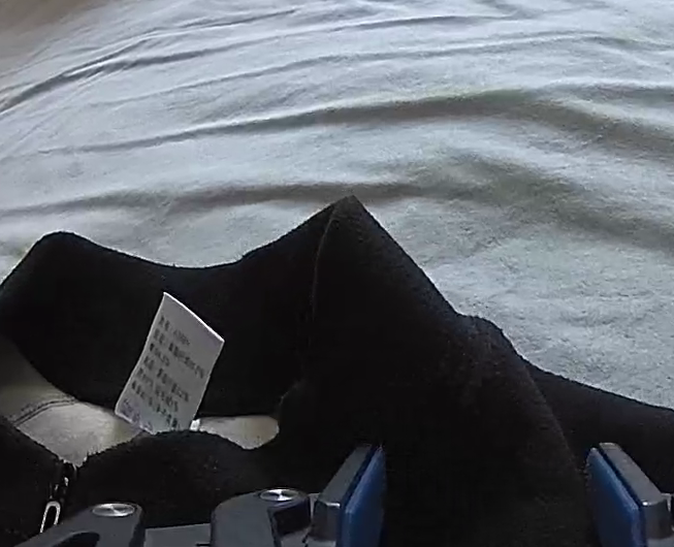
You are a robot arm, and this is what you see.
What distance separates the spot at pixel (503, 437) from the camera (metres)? 0.134 metres
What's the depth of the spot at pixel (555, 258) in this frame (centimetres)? 22.4 centimetres
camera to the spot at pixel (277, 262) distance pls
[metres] 0.196 metres
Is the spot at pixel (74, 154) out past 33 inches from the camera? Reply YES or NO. NO
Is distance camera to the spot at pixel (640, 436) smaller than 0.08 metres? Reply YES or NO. NO
